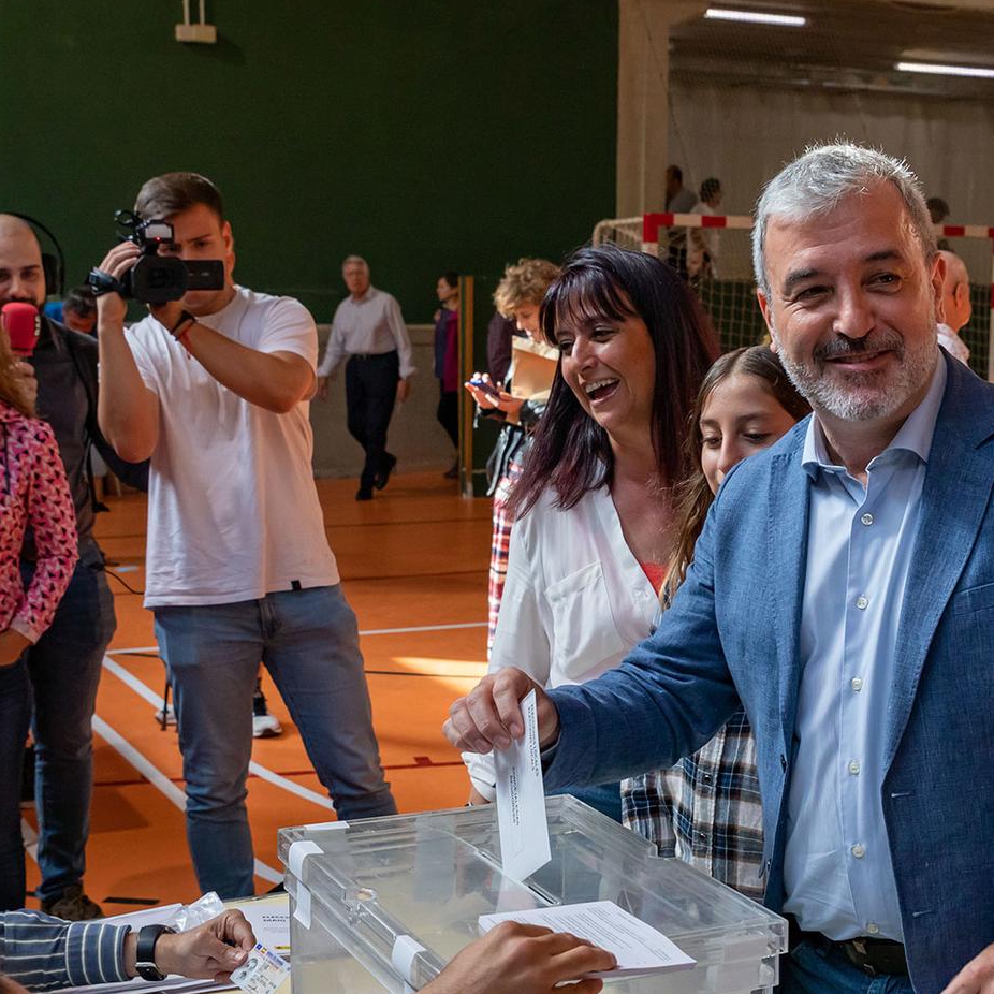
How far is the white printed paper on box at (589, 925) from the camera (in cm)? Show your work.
Opposite edges: (478, 923), (694, 962)
True size ≈ 21.7 cm
Size in pixels = sqrt((694 - 478)^2 + (962 - 923)^2) = 219 px
Focal length ≈ 1670 px
Distance = focal length * true size / size in pixels = 1670 * 21.7 / 219 = 165.5 cm
